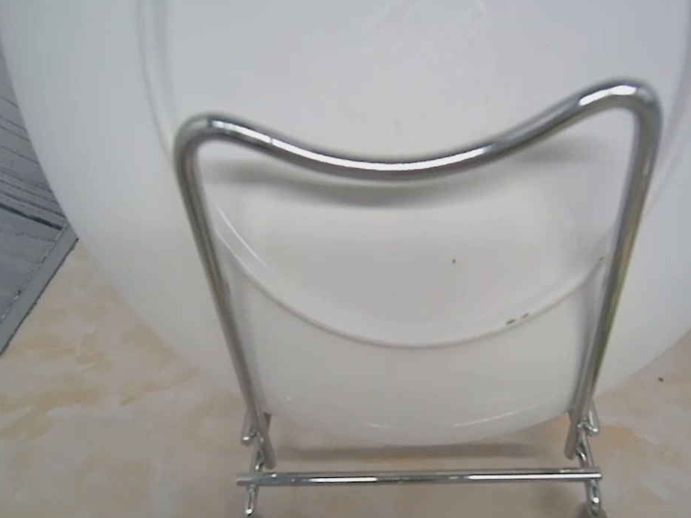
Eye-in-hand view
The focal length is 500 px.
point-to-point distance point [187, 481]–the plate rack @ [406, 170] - 5.8 inches
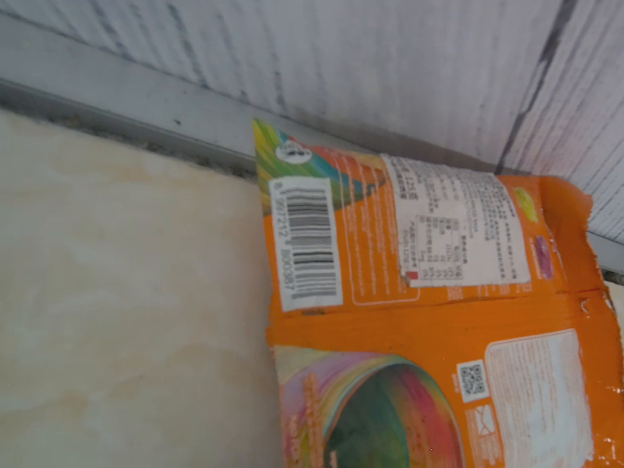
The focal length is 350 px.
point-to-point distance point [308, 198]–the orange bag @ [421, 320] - 1.9 inches
